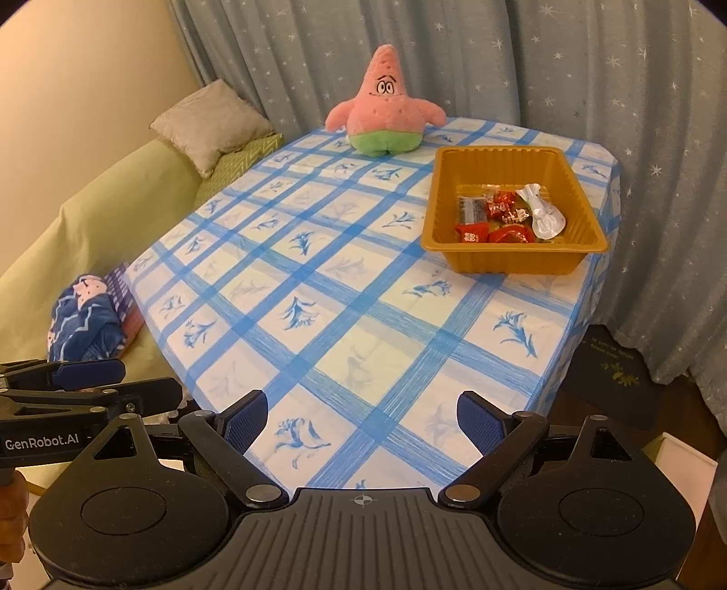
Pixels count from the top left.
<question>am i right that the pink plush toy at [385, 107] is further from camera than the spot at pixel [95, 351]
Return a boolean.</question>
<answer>False</answer>
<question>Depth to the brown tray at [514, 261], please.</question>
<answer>36.7 centimetres</answer>
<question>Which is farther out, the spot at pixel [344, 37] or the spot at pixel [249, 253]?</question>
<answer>The spot at pixel [344, 37]</answer>
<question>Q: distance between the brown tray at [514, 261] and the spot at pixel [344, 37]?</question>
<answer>98.0 centimetres</answer>
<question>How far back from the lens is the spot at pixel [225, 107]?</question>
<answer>127.4 centimetres</answer>
